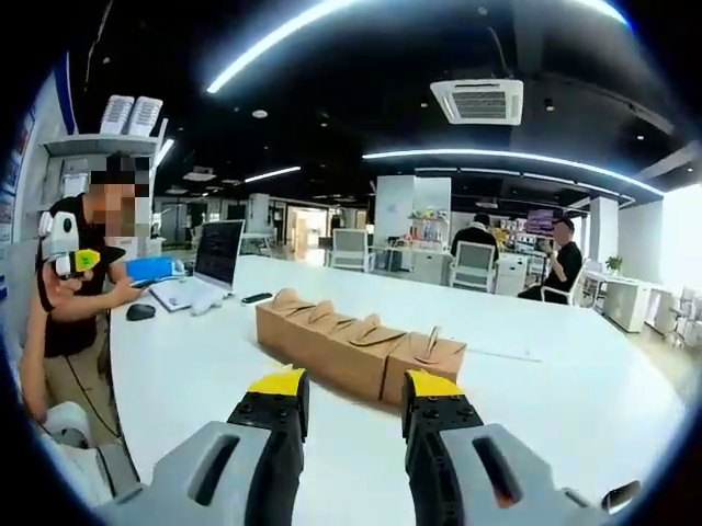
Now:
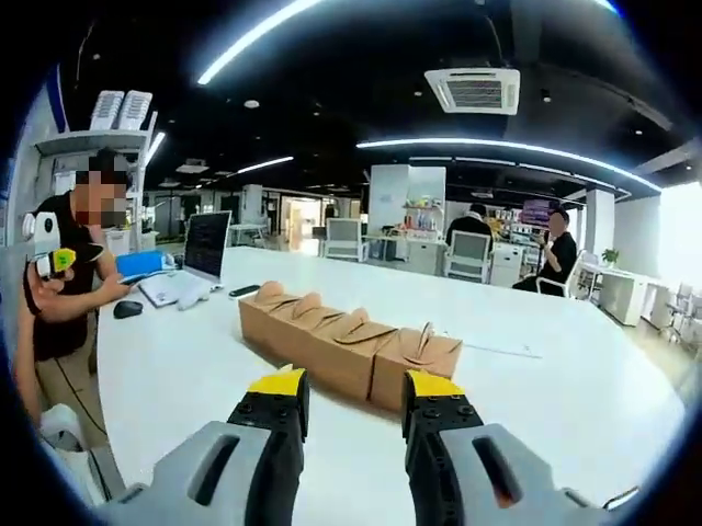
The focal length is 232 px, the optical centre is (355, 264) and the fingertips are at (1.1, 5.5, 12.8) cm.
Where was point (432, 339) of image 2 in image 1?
[439, 341]
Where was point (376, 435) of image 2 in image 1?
[381, 435]
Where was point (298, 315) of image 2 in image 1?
[314, 320]
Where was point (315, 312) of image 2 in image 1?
[329, 318]
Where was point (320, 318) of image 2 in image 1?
[335, 323]
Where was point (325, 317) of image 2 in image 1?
[338, 322]
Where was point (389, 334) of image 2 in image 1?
[399, 338]
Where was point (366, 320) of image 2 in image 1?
[378, 325]
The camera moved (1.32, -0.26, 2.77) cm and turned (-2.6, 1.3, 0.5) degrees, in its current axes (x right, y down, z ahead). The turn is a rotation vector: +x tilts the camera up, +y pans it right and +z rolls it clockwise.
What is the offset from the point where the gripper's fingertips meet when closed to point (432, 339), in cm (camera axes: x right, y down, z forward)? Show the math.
In image 1: (439, 341)
Lens distortion: too large to triangulate
Depth by eye: about 29.2 cm
Right of the camera: about 10.6 cm
Down from the camera: about 10.2 cm
From the fingertips = (right, down, depth) - fingertips = (10.6, 10.2, 29.2) - (1.1, 5.5, 12.8) = (9.5, 4.7, 16.4) cm
Would the fingertips close on that exact spot? no
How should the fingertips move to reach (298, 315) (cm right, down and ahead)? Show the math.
In image 1: (314, 320)
Lens distortion: too large to triangulate
Depth by eye: about 35.5 cm
Right of the camera: about -9.0 cm
Down from the camera: about 8.1 cm
From the fingertips = (right, down, depth) - fingertips = (-9.0, 8.1, 35.5) - (1.1, 5.5, 12.8) = (-10.1, 2.6, 22.7) cm
Would the fingertips close on that exact spot? no
